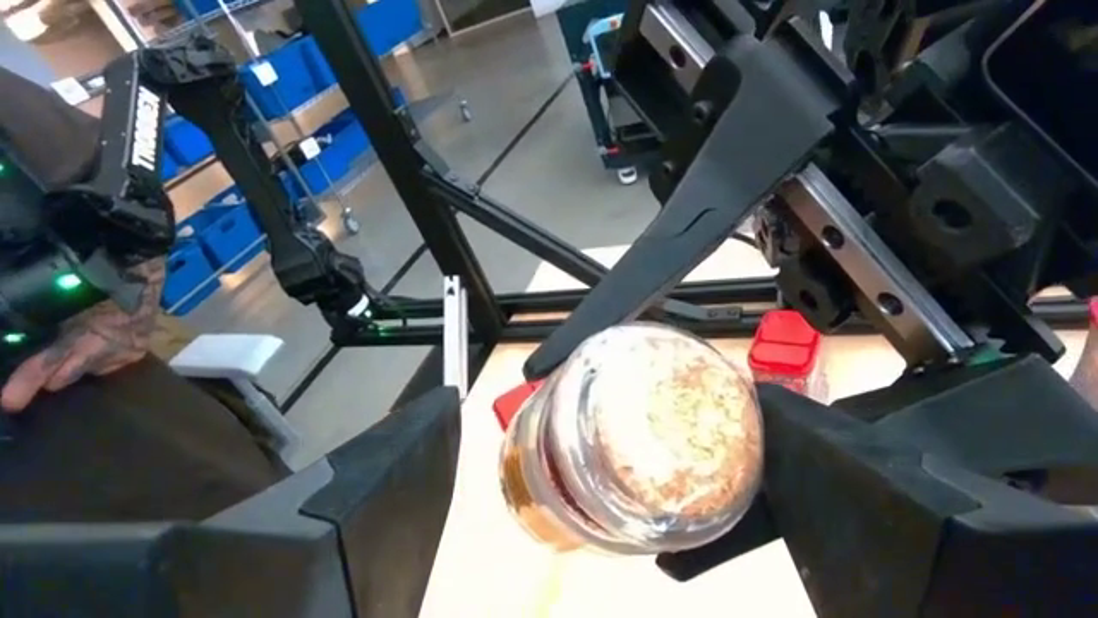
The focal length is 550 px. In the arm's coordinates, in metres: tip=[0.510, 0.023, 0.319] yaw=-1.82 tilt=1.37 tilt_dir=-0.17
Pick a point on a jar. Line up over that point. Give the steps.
Jar: pixel (630, 457)
Going straight down, the gripper lands at: (604, 403)
Gap right in the picture ≈ 0.004 m
Gap up in the picture ≈ -0.022 m
Picture right, in the arm's axes = (cos(yaw), sin(yaw)) = (cos(-1.82), sin(-1.82)) = (-0.247, -0.969)
Picture up, in the arm's axes = (-sin(yaw), cos(yaw)) = (0.969, -0.247)
Move = gap right × picture right + gap up × picture up = 0.004 × (-0.247, -0.969) + (-0.022) × (0.969, -0.247) = (-0.022, 0.002) m
New position = tip + move = (0.510, 0.023) + (-0.022, 0.002) = (0.488, 0.025) m
Distance to move = √((-0.022)² + 0.002²) = 0.022 m
Lined up before moving (within 0.02 m)? 0.022 ≥ 0.02, so no
